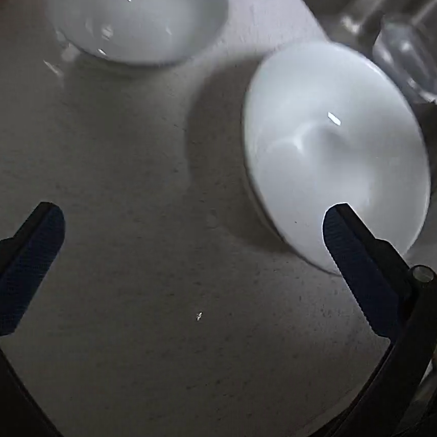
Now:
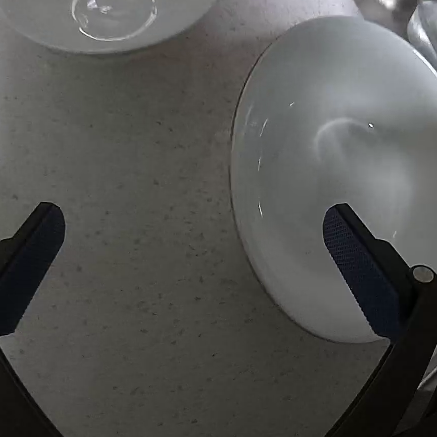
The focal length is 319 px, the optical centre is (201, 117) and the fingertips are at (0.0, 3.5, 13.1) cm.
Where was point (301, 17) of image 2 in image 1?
[280, 44]
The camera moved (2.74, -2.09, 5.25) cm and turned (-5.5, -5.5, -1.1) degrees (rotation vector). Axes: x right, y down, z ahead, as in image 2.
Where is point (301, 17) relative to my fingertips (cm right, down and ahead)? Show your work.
In image 1: (280, 44)
Lens distortion: too large to triangulate
Depth by eye ≈ 22.6 cm
Right of the camera ≈ 7.7 cm
Down from the camera ≈ -7.7 cm
Offset = (right, down, depth) - fingertips = (7.7, -7.7, 22.6) - (0.0, 3.5, 13.1) = (7.7, -11.2, 9.5) cm
Between the fingers? no
